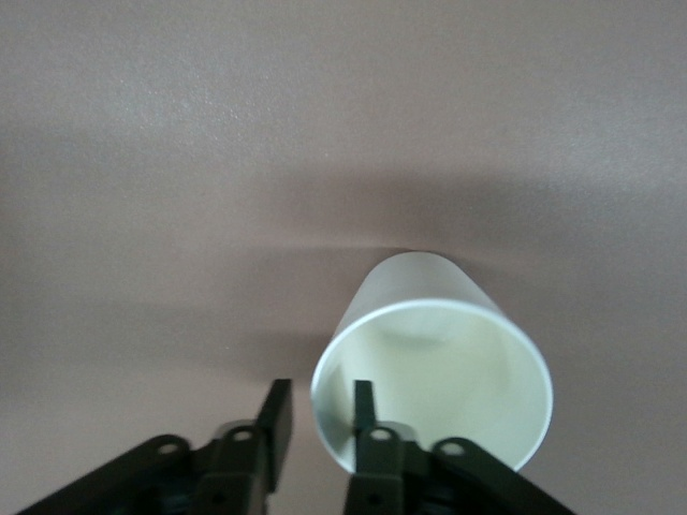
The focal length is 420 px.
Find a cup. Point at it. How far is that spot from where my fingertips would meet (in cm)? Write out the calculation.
Where the fingertips would meet: pixel (320, 419), depth: about 16.4 cm
Cup: pixel (454, 370), depth: about 18.4 cm
Ahead = object depth - fingertip depth = 18.4 - 16.4 = 2.0 cm
Right of the fingertips: about 5.8 cm
Down from the fingertips: about -1.4 cm
Distance = sqrt(ahead^2 + right^2 + down^2) = sqrt(2.0^2 + 5.8^2 + (-1.4)^2) = 6.3 cm
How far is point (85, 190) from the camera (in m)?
0.199
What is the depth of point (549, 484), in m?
0.244
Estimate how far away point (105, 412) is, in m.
0.228
